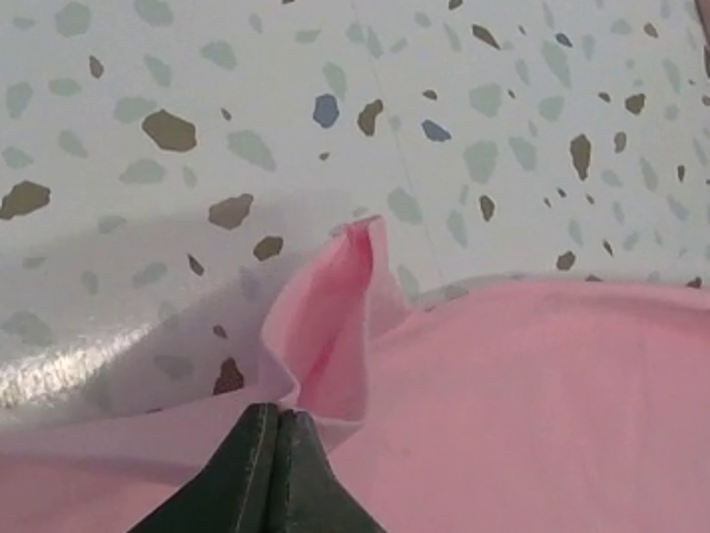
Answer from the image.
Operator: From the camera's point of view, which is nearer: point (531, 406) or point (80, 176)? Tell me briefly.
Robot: It's point (80, 176).
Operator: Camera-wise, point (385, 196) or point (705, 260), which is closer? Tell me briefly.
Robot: It looks like point (385, 196) is nearer.
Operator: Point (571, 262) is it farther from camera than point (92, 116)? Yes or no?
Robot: yes
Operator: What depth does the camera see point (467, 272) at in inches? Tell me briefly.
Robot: Looks like 14.0 in.
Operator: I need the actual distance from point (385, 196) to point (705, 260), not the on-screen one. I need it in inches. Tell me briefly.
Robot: Approximately 8.2 in.
